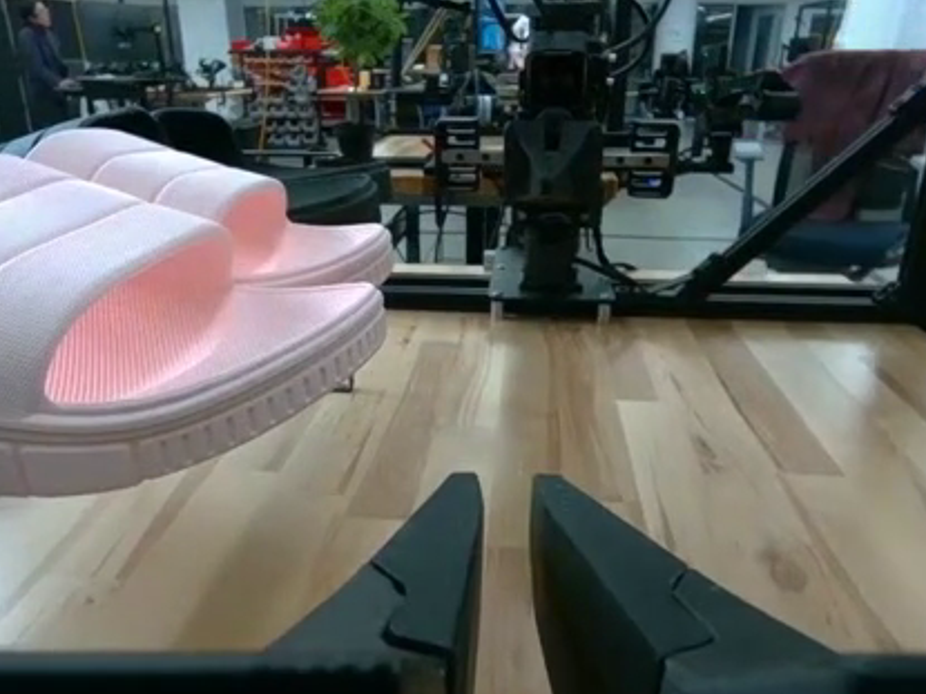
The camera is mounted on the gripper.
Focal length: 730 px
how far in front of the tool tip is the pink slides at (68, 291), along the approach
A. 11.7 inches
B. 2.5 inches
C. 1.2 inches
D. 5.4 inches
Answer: B.
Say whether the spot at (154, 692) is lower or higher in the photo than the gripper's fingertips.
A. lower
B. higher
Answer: A.
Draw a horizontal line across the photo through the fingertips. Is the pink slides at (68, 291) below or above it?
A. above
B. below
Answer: A.
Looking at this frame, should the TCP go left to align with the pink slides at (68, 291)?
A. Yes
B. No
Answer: A.
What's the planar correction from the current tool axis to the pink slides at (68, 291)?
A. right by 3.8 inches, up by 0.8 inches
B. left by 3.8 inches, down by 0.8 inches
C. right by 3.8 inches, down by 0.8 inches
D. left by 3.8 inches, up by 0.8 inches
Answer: D.
